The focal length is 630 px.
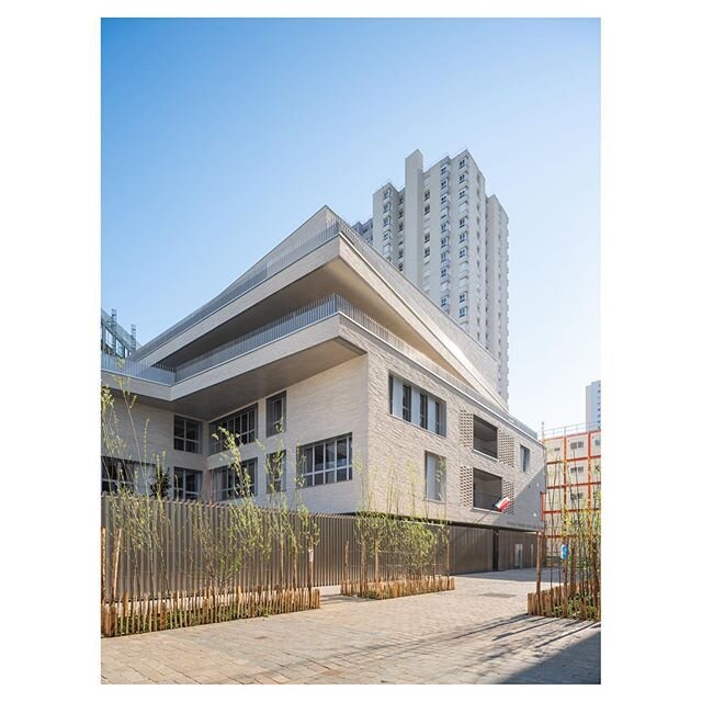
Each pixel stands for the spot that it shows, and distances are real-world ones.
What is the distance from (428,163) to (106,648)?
49480mm

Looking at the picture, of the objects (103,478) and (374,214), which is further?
(374,214)

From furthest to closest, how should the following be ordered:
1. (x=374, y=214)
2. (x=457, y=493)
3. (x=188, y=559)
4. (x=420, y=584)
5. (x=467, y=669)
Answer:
1. (x=374, y=214)
2. (x=457, y=493)
3. (x=420, y=584)
4. (x=188, y=559)
5. (x=467, y=669)

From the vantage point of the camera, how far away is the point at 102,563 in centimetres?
648

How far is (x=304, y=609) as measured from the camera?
8.55 m

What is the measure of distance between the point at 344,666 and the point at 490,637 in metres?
2.04

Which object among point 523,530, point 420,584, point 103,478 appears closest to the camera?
point 420,584

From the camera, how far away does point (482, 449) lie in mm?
26406

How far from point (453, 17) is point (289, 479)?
46.5 feet

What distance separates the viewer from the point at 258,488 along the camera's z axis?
1839cm

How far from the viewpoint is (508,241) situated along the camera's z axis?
190 feet

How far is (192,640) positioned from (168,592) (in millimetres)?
1076

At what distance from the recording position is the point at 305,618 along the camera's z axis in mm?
7777

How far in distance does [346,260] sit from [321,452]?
5.17 m

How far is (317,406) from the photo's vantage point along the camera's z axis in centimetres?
1717

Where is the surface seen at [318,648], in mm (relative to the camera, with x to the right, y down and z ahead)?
(-290, 2665, 5609)

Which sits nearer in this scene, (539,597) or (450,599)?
(539,597)

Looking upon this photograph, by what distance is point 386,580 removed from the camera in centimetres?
1189

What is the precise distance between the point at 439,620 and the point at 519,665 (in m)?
3.19

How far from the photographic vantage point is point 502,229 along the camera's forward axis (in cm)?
5625

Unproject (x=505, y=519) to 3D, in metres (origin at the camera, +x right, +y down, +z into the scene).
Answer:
(5.70, 6.22, 23.17)

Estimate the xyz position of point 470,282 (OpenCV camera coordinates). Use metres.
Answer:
(8.91, -5.13, 46.91)

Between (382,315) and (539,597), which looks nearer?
(539,597)
